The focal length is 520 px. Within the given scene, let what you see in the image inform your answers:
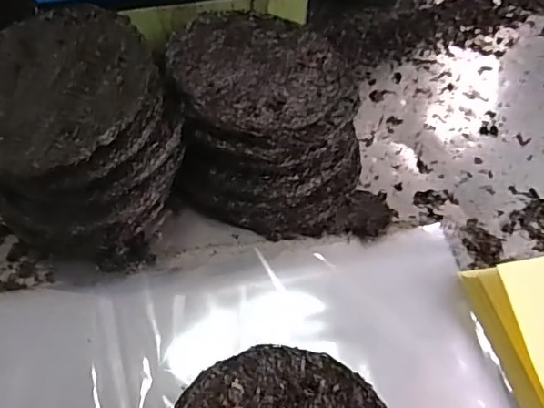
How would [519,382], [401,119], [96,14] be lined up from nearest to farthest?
[519,382], [96,14], [401,119]

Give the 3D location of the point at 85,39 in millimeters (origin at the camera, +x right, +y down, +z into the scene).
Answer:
(-196, -172, 535)

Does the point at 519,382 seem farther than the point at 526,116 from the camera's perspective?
No

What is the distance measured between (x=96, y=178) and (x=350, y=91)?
0.976 feet

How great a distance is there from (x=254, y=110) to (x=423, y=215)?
23.6 centimetres

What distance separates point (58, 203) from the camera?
496 mm

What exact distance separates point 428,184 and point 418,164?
0.031 meters

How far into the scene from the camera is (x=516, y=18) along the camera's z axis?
817mm

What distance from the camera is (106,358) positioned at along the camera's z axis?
0.485m

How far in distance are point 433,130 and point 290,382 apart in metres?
0.397

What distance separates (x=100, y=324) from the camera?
0.508 m

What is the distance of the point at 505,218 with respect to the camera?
62.1 cm

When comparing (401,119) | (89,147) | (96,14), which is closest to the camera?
(89,147)

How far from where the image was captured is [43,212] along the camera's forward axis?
50.3cm

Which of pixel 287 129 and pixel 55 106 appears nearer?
pixel 55 106

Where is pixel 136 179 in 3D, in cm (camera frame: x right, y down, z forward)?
(-13.5, -2.4, 50.8)

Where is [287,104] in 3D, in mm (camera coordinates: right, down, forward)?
(17, -107, 555)

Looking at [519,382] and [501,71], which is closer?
[519,382]

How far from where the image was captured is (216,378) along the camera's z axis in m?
0.439

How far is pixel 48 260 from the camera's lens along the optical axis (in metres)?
0.566

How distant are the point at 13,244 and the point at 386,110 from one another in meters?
0.491

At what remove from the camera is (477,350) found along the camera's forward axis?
522 millimetres

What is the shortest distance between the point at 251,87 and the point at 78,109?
0.184 meters
